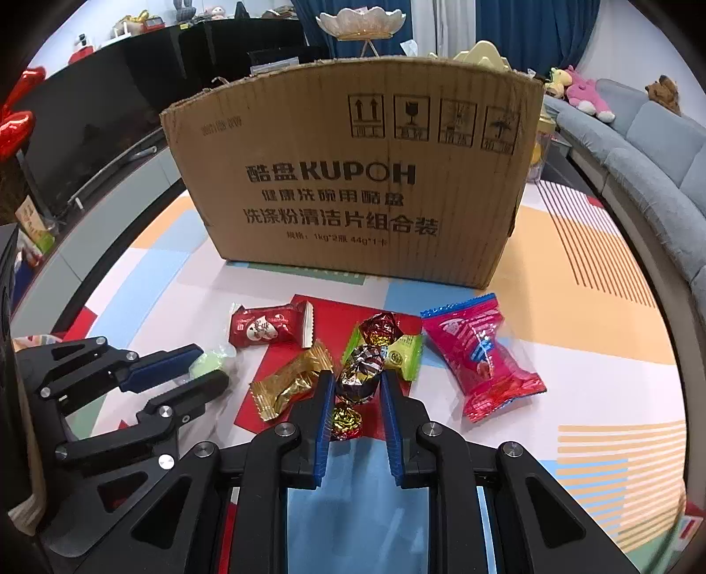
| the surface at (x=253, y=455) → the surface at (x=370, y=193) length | 0.137 m |
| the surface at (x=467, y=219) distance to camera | 0.142 m |
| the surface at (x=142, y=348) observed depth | 0.182 m |
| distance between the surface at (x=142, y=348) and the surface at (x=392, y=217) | 0.229 m |
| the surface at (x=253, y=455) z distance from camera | 0.065 m |
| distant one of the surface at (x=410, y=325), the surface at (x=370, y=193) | the surface at (x=410, y=325) |
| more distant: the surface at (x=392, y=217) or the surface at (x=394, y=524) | the surface at (x=392, y=217) |
